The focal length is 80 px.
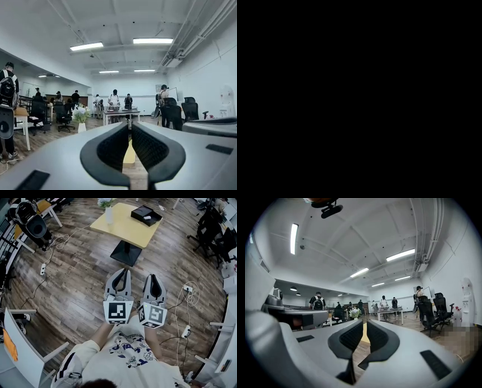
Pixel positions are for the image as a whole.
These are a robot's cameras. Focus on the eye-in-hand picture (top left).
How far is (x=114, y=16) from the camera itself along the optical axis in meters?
2.022

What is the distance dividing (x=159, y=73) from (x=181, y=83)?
2.176 m

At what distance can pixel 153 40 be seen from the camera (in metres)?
1.999

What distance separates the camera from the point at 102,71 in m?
5.056

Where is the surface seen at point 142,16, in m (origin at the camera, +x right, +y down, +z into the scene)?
(0.694, -2.487, 1.936)

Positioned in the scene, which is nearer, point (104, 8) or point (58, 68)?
point (104, 8)

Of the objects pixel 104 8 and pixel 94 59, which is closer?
pixel 104 8

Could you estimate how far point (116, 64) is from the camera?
5090mm

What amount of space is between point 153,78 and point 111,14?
4.935m

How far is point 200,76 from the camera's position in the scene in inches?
91.92

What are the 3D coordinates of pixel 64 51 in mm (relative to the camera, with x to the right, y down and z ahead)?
(-2726, -2045, 3539)

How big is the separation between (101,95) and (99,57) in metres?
2.931

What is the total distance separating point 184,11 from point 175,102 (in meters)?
2.825

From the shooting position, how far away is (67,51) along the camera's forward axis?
147.15 inches

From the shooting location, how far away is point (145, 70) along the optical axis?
4.602 metres

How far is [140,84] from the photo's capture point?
594.5cm

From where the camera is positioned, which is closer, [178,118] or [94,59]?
[178,118]
